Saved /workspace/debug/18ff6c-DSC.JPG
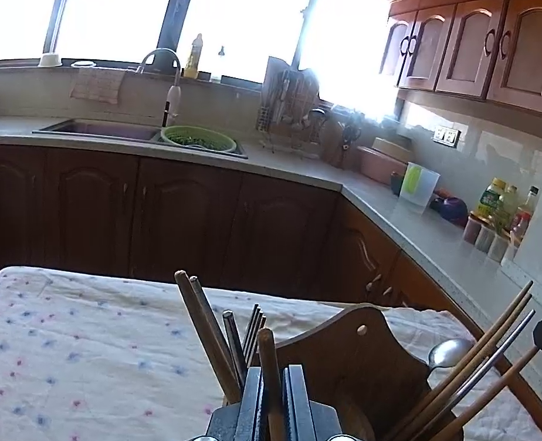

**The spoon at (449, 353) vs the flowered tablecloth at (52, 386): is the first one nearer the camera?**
Yep.

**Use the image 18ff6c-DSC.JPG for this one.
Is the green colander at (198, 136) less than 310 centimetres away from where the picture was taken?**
Yep.

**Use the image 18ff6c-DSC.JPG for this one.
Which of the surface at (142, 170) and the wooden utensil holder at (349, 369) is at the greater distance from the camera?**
The surface at (142, 170).

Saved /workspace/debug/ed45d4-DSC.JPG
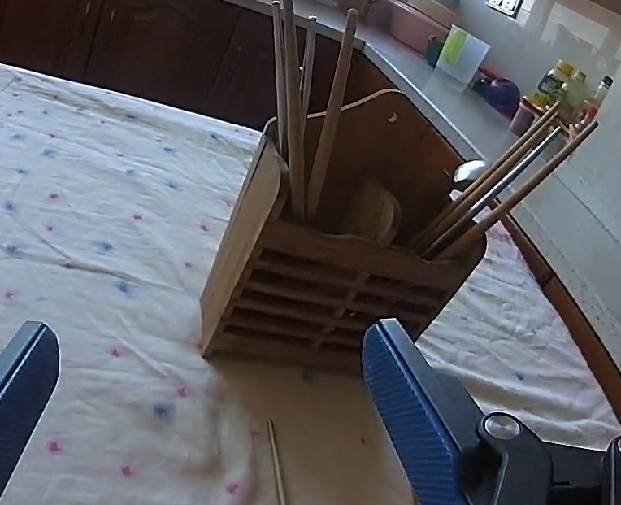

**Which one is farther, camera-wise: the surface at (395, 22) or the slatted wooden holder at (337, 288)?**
The surface at (395, 22).

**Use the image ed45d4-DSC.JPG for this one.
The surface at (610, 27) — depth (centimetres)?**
113.7 centimetres.

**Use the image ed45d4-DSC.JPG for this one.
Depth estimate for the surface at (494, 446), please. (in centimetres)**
7.8 centimetres.

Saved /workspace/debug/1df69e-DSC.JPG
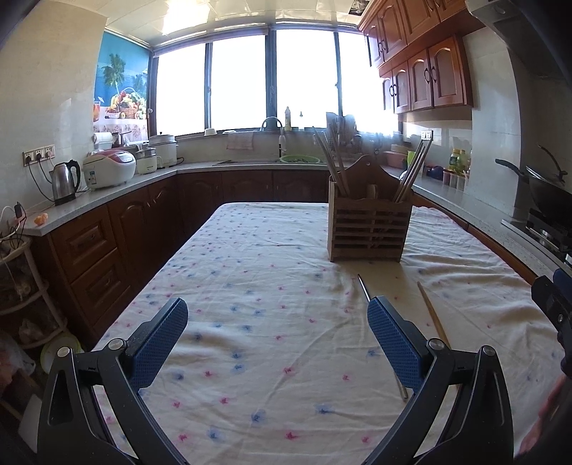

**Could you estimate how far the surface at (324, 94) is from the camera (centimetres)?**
177.8 centimetres.

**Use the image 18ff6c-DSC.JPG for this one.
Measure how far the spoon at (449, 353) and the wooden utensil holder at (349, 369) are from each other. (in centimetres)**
8.1 centimetres.

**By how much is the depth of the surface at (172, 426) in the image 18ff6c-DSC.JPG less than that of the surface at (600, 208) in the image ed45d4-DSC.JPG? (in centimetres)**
63.7 centimetres.

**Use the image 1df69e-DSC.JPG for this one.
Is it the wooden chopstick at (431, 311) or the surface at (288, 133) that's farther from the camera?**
The surface at (288, 133).

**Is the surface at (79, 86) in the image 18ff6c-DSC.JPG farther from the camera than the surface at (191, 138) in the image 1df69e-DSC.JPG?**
Nope.

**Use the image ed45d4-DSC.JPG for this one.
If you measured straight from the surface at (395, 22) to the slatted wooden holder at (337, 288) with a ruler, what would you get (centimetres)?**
162.7 centimetres.

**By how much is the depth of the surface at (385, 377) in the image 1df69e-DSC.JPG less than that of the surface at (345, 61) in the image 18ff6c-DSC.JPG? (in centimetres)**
167.5 centimetres.

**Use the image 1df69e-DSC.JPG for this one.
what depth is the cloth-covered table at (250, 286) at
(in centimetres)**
31.4 centimetres.

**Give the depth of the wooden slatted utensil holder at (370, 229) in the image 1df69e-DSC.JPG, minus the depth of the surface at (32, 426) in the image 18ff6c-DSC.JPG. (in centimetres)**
12.5 centimetres.

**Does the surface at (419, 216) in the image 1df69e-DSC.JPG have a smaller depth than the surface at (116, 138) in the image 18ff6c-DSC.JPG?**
Yep.

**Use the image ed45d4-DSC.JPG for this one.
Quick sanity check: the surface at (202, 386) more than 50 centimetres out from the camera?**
Nope.

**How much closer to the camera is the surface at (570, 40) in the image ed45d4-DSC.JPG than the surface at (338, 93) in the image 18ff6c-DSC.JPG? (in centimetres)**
61.0 centimetres.

